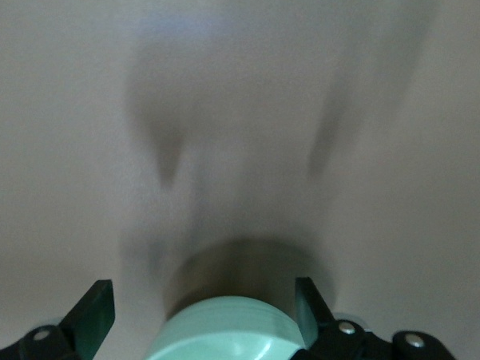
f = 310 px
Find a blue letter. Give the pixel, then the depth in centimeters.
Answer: No blue letter visible.
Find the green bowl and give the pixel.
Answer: (232, 331)
